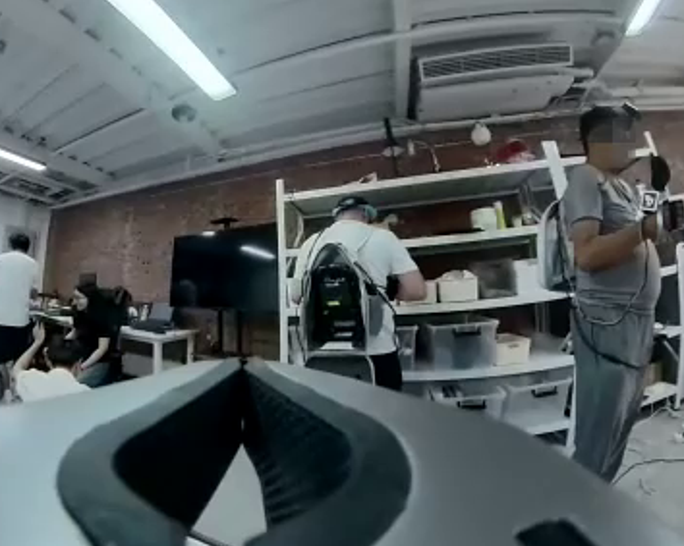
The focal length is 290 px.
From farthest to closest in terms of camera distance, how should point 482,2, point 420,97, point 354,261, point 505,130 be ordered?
point 505,130 → point 420,97 → point 482,2 → point 354,261

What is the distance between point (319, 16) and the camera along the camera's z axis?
1.458 metres

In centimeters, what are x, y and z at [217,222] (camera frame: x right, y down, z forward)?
(-109.7, -43.5, 239.4)

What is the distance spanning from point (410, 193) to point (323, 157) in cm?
99.6

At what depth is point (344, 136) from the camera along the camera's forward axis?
2.543 m

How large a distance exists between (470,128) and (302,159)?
1607 mm

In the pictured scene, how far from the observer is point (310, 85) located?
216.8 centimetres

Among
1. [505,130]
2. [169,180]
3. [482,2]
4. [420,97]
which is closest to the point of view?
[482,2]

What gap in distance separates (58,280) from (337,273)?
459.4 cm

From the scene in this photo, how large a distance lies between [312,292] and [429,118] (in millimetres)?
2047

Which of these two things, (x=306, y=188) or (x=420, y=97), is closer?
(x=420, y=97)

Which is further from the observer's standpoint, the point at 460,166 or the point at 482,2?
the point at 460,166

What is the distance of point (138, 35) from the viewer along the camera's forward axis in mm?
1189

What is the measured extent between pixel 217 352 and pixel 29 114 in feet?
9.934

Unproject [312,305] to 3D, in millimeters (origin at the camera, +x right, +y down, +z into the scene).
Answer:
(-122, 140, 1245)

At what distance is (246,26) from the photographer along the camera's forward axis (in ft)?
4.586

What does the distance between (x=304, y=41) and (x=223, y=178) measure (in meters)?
1.700

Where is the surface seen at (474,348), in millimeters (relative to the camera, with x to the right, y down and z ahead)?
(809, 461, 1821)

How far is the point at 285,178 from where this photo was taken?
2.730m

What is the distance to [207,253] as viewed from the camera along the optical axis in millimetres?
2348

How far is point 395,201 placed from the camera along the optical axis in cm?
238.7

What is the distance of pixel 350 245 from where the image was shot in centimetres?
129.2

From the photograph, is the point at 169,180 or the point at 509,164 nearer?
the point at 509,164
